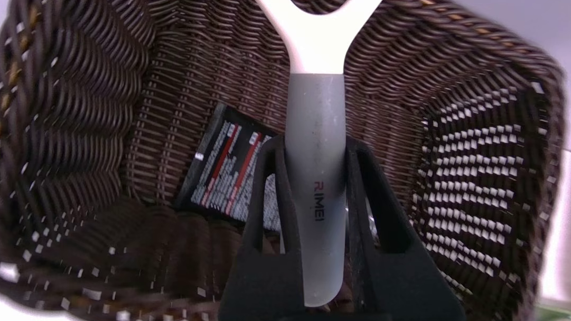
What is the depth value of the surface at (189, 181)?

about 9.3 inches

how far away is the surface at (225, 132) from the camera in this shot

about 9.6 inches

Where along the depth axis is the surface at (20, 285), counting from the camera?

about 5.1 inches

